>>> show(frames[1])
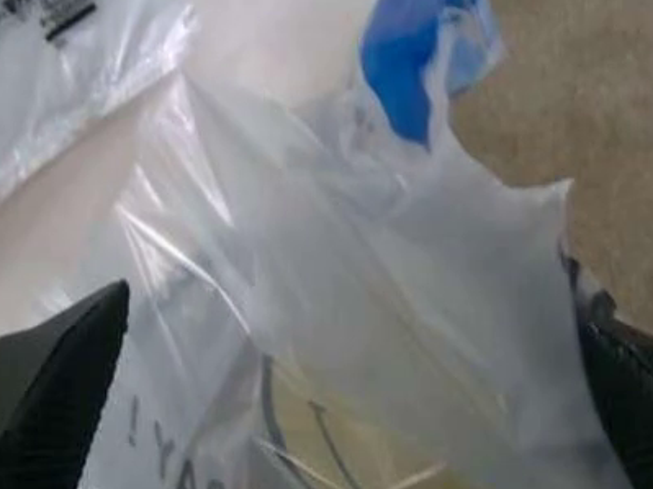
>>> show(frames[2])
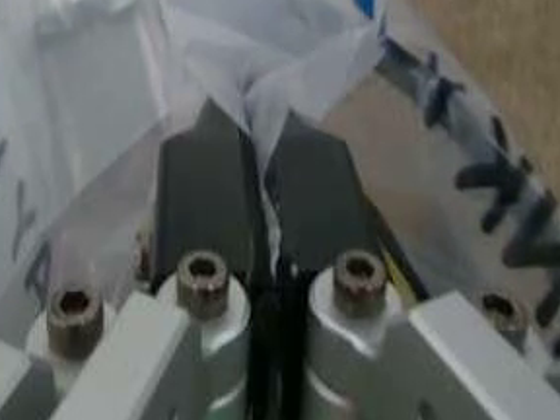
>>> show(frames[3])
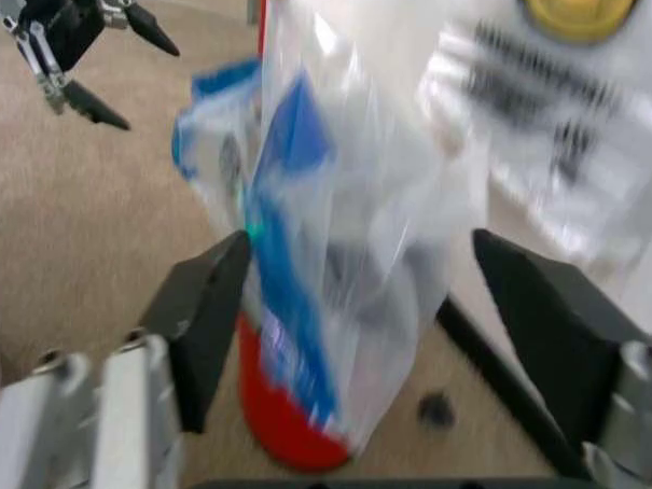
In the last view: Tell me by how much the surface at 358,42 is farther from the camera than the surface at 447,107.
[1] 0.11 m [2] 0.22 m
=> [2] 0.22 m
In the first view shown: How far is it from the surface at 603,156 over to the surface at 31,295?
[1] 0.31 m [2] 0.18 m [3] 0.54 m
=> [3] 0.54 m
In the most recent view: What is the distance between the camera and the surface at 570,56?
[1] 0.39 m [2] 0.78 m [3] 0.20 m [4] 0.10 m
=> [1] 0.39 m
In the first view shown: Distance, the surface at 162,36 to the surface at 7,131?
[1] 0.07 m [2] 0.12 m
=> [2] 0.12 m
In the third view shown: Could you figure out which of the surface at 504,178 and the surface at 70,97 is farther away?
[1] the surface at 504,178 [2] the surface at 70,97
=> [1] the surface at 504,178
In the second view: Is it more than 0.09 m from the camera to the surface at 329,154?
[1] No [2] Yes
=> [2] Yes
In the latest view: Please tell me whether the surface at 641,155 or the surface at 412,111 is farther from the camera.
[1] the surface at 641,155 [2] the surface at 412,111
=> [2] the surface at 412,111
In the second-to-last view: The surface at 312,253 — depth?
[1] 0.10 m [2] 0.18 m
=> [1] 0.10 m
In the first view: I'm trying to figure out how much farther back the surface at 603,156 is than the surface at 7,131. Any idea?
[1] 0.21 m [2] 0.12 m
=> [1] 0.21 m
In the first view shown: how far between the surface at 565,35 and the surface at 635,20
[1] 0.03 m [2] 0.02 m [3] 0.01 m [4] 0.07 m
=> [4] 0.07 m
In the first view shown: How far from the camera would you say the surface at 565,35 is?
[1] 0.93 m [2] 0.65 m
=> [2] 0.65 m
